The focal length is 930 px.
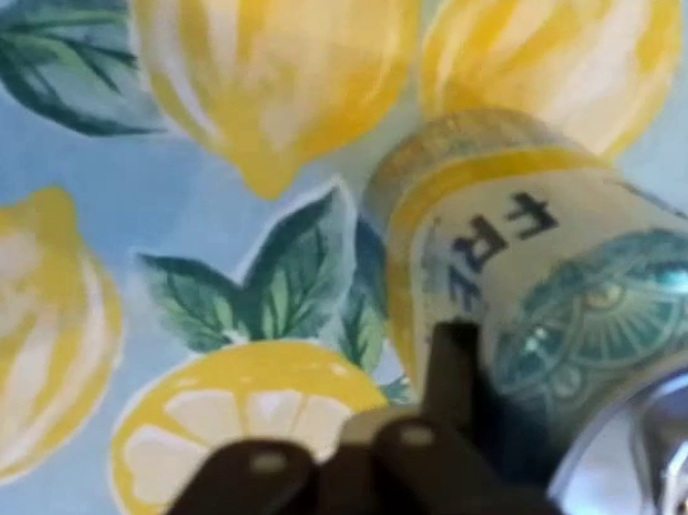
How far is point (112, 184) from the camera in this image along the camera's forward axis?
24.1 cm

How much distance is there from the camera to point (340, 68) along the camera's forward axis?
239mm

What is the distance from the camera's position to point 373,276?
9.89 inches

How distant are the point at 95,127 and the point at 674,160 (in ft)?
0.51

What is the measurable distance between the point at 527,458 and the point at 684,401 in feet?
0.08

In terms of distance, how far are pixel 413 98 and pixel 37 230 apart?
0.10 metres

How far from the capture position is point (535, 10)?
239 millimetres

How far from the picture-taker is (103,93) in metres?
0.23

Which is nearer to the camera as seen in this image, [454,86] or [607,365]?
[607,365]

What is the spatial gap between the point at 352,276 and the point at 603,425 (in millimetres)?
135

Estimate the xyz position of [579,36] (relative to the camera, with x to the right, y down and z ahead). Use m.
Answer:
(0.063, -0.060, 0.243)

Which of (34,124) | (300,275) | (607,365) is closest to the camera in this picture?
(607,365)

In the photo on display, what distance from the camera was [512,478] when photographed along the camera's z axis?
13.8 cm

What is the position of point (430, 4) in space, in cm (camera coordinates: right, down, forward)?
(2.2, -6.4, 23.5)

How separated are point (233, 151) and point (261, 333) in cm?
5.1

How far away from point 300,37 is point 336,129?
25mm

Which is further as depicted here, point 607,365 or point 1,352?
point 1,352

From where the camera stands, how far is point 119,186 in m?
0.24

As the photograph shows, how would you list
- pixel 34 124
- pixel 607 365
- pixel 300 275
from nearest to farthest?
pixel 607 365, pixel 34 124, pixel 300 275

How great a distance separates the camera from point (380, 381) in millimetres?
269

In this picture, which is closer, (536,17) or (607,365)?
(607,365)

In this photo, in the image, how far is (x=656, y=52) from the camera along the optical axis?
24.7 centimetres

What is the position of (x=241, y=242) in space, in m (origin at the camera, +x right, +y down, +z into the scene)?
(-0.026, -0.004, 0.250)
